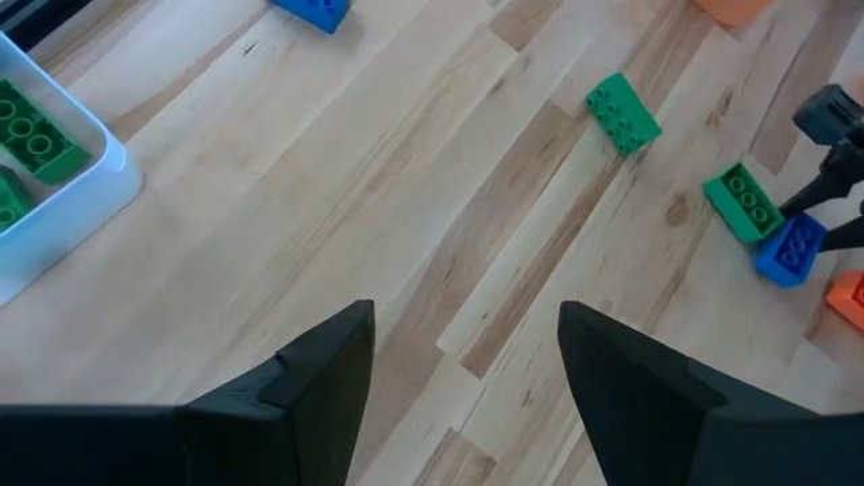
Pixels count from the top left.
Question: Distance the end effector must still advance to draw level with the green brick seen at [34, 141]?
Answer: Around 0.191 m.

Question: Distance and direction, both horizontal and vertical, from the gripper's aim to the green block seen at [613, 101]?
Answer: Right by 0.138 m, up by 0.045 m.

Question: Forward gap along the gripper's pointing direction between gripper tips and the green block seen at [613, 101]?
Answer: Around 0.287 m.

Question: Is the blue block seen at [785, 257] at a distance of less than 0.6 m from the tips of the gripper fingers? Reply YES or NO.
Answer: YES.

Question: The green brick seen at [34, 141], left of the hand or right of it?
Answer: Left.

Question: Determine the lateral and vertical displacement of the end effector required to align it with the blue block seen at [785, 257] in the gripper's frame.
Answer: Right by 0.286 m, down by 0.078 m.

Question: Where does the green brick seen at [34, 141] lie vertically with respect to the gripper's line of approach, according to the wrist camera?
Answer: Up by 0.024 m.

